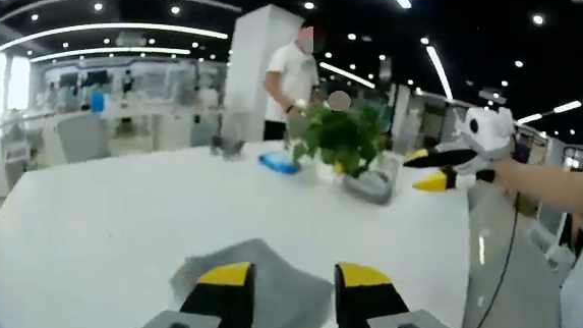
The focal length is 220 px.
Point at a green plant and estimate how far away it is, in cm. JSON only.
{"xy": [346, 139], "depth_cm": 67.0}
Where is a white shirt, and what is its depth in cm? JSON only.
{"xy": [296, 65], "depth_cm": 144.9}
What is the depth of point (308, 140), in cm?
71.2
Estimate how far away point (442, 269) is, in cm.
37.2
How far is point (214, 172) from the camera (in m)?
0.761
